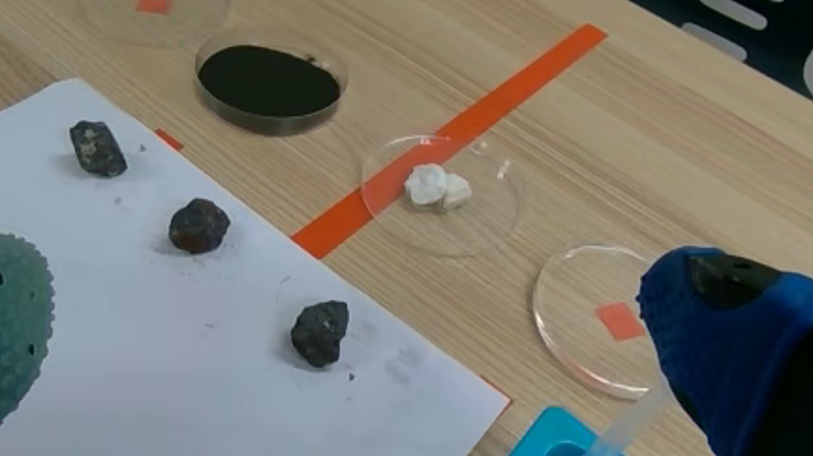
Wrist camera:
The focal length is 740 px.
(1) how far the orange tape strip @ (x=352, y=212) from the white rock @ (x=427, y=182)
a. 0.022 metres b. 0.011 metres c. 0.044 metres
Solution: c. 0.044 metres
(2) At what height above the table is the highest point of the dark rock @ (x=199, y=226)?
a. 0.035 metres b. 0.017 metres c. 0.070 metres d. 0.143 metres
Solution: b. 0.017 metres
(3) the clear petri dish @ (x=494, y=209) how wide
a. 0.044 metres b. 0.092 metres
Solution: b. 0.092 metres
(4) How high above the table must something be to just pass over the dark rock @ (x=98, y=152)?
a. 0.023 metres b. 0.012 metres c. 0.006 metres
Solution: a. 0.023 metres
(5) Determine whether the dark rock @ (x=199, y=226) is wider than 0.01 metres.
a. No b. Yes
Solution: b. Yes
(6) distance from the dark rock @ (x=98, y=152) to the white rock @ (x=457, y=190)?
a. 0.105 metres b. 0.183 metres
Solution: b. 0.183 metres
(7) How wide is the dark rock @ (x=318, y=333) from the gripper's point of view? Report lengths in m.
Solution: 0.021 metres
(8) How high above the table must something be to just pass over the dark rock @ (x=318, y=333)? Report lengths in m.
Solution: 0.018 metres
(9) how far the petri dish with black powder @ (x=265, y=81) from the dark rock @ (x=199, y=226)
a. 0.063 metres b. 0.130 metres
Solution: b. 0.130 metres
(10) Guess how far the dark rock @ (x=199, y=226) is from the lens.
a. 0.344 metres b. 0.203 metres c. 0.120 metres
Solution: a. 0.344 metres
